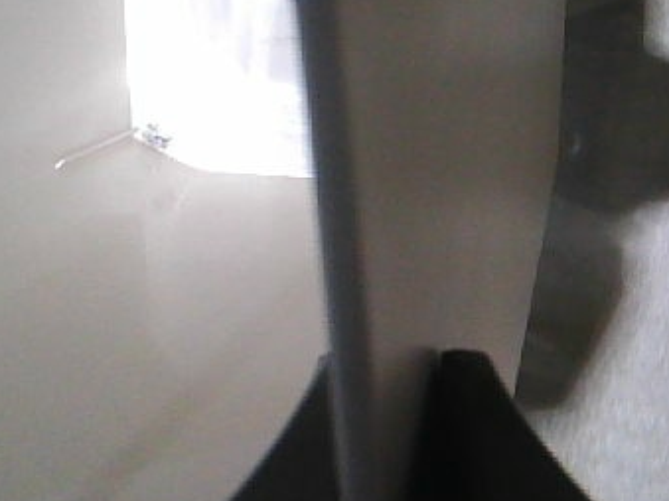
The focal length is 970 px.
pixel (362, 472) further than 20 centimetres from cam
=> no
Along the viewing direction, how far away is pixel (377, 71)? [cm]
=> 7.4 centimetres
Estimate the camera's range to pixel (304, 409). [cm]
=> 10.3 centimetres
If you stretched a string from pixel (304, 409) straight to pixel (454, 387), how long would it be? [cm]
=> 1.6 centimetres
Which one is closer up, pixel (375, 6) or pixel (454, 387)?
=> pixel (375, 6)
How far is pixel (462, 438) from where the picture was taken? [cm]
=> 9.4 centimetres
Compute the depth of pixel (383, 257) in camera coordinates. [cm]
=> 8.2 centimetres
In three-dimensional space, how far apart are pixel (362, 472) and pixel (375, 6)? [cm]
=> 4.1 centimetres
